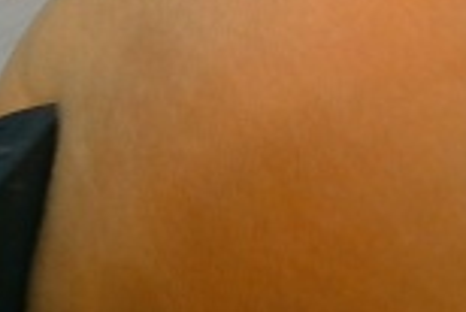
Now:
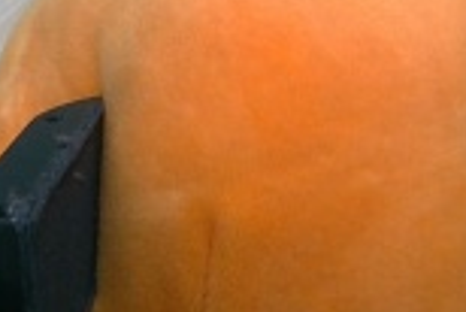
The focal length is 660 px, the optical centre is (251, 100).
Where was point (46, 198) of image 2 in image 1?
on the gripper
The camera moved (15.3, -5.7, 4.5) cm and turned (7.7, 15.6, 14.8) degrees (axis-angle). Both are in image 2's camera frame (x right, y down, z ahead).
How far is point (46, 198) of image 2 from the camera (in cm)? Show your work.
Same point in image 1: it moves with the camera, so can't triangulate
Depth by eye ≈ 6.6 cm
